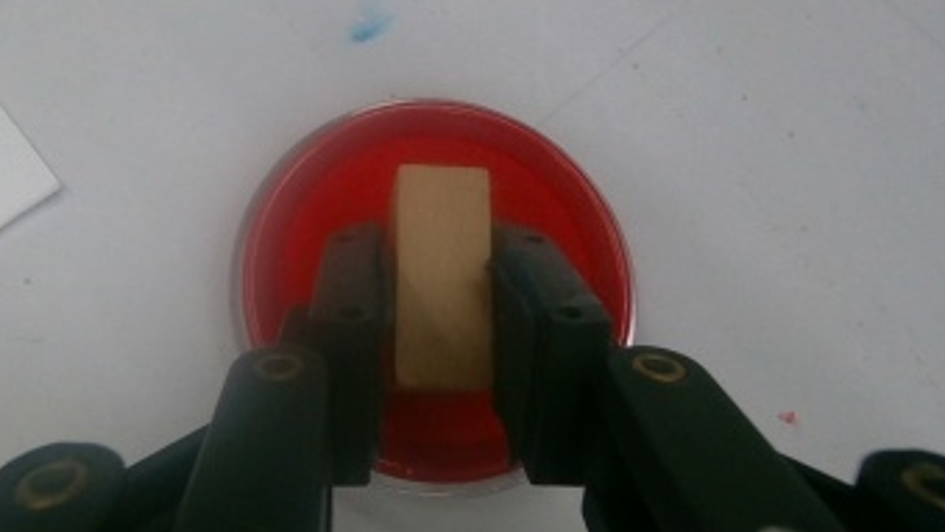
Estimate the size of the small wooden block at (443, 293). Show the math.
Actual span ≈ 3.3 cm
Edges: (443, 168), (443, 391)
Span in the image = 391 - 168 = 223 px
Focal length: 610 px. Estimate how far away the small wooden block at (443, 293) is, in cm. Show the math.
Depth = focal length × actual span / span in the image = 610 × 3.3 / 223 = 9.0 cm
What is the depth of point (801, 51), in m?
0.158
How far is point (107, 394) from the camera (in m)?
0.120
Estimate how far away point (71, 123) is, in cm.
13.5
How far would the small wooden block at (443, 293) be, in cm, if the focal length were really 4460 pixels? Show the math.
Depth = focal length × actual span / span in the image = 4460 × 3.3 / 223 = 66.0 cm
